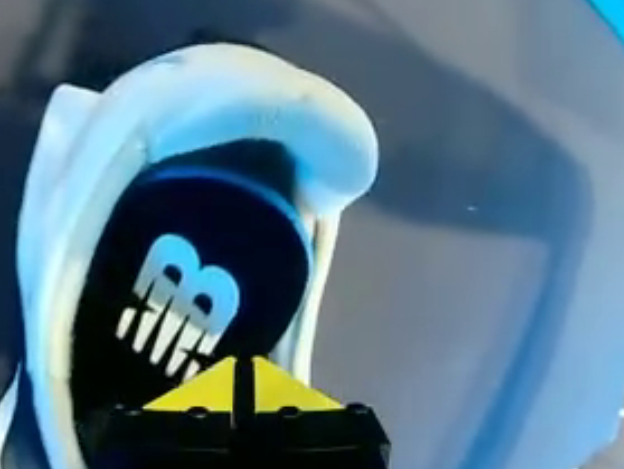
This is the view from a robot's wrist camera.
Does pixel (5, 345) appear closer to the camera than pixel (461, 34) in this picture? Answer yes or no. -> yes
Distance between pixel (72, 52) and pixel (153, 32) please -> 1.4 in
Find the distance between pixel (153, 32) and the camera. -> 6.8 in
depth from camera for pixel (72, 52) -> 6.1 in
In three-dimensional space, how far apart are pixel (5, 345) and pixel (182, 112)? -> 5.4 in
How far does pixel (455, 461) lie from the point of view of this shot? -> 14.4 in
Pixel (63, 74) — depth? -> 6.1 in
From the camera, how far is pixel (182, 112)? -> 3.6 in
